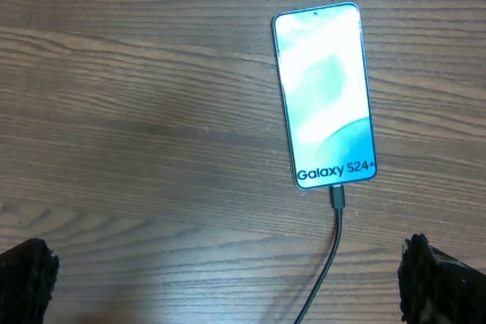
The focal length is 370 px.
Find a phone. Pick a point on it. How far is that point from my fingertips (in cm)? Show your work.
Where the fingertips would meet: at (228, 261), depth ≈ 9.5 cm
Phone: at (318, 32), depth ≈ 31.9 cm
Ahead = object depth - fingertip depth = 31.9 - 9.5 = 22.4 cm
Right of the fingertips ≈ 7.5 cm
Down from the fingertips ≈ -11.8 cm
Straight-line distance = √(ahead² + right² + down²) = √(22.4² + 7.5² + (-11.8)²) = 26.4 cm
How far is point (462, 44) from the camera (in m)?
0.33
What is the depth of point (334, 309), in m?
0.36
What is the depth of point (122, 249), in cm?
35.0
